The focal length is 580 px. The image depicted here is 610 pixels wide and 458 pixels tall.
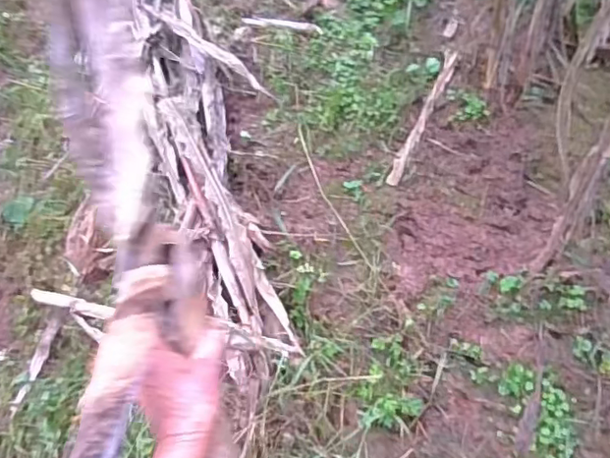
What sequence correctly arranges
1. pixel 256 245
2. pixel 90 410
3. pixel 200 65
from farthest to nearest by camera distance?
pixel 200 65 → pixel 256 245 → pixel 90 410

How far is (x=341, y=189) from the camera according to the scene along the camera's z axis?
138.7cm

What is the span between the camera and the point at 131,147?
0.47m

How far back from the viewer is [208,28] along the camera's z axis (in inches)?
66.44

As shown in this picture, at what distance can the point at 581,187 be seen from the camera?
3.289ft

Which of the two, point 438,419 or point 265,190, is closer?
point 438,419

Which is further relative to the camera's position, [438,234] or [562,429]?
[438,234]

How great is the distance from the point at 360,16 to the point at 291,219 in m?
0.67

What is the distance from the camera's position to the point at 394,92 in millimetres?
1491

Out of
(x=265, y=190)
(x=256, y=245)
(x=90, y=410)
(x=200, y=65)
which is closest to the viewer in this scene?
(x=90, y=410)

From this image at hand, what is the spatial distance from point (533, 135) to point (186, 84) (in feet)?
3.05

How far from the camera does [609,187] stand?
1294 mm

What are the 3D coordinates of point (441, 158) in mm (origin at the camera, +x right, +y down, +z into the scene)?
(331, -170, 1406)

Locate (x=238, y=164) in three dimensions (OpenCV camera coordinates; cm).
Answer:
(-17.2, -16.6, 149.8)

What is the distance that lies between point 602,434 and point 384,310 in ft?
1.51

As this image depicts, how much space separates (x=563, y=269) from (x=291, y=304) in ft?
1.90

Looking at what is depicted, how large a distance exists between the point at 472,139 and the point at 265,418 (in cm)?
81.9

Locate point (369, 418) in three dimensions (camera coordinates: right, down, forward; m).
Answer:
(0.123, 0.359, 1.103)

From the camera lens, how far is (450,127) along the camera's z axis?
1.43 metres

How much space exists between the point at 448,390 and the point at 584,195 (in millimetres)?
443

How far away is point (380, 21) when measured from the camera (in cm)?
162.7

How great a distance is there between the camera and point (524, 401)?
3.632 ft
